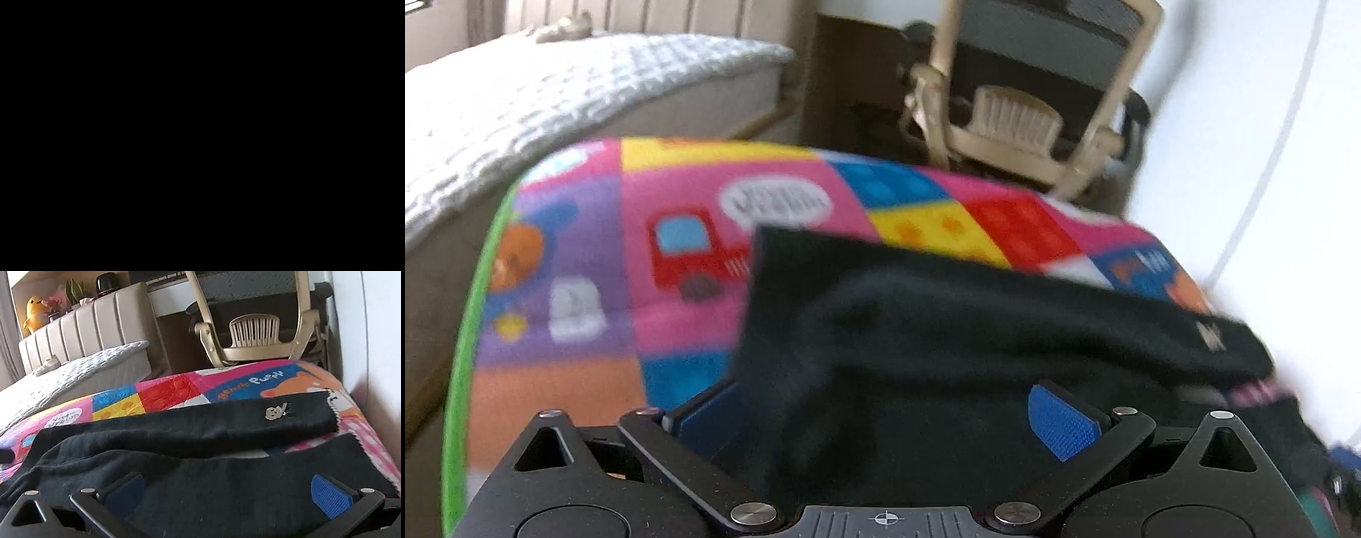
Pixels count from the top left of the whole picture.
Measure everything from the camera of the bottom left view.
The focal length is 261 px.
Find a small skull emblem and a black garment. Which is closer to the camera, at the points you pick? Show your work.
Small skull emblem: at (276, 412), depth ≈ 31.0 cm
Black garment: at (189, 455), depth ≈ 26.8 cm
Compare the depths: 26.8 < 31.0
Closer to the camera: black garment
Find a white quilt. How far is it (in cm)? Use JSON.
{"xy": [61, 382], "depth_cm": 89.4}
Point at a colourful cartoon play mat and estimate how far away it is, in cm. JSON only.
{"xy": [168, 393], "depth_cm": 43.3}
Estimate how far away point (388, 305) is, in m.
0.302
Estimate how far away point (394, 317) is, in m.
0.288
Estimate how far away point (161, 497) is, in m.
0.218
